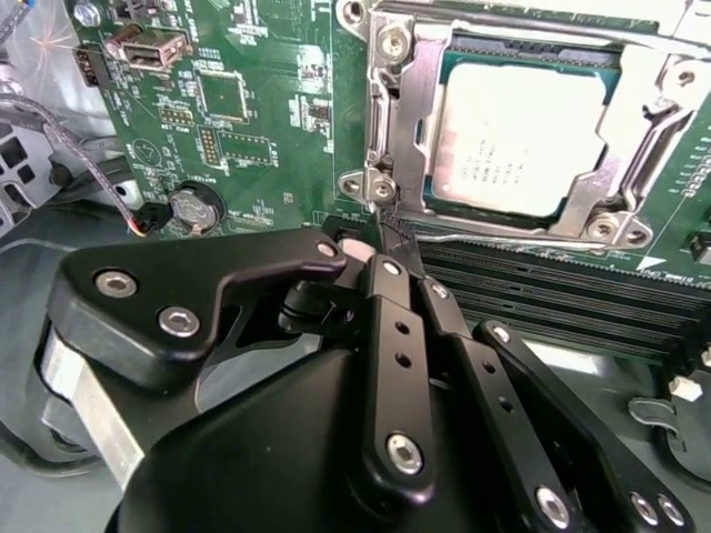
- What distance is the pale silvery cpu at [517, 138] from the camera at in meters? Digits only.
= 0.120
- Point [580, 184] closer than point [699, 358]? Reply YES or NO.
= YES
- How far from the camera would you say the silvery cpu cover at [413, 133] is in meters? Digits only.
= 0.128
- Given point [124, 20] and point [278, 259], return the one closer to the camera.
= point [278, 259]
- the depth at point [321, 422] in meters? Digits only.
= 0.071
